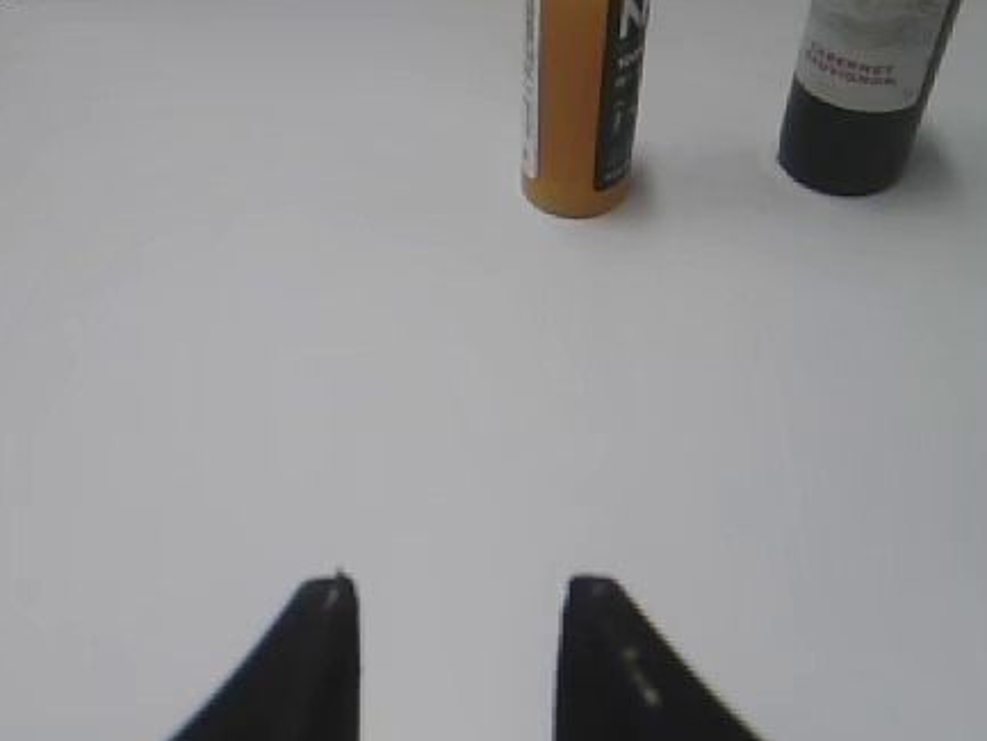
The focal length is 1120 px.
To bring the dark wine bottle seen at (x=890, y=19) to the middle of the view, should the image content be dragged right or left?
left

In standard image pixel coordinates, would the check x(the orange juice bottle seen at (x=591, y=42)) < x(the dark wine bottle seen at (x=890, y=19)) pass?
yes

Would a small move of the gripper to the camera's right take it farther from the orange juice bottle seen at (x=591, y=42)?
no

